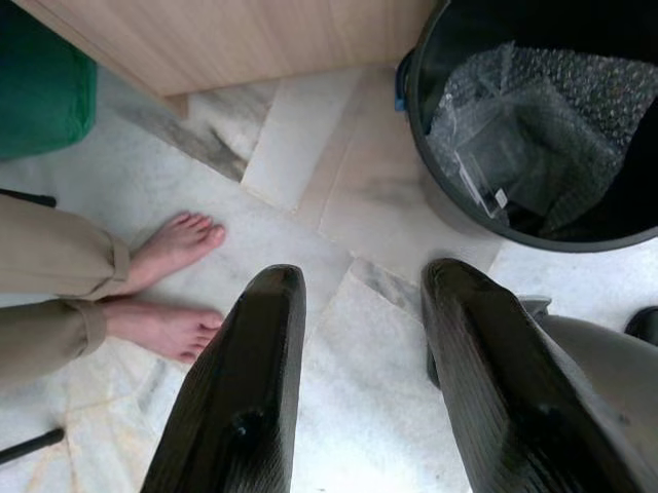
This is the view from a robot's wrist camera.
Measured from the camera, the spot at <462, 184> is 55.4 cm away.
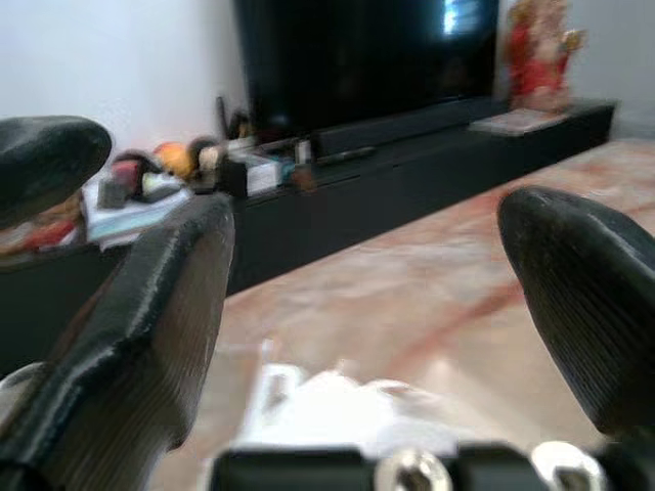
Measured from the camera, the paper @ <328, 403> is 21.9 cm away.
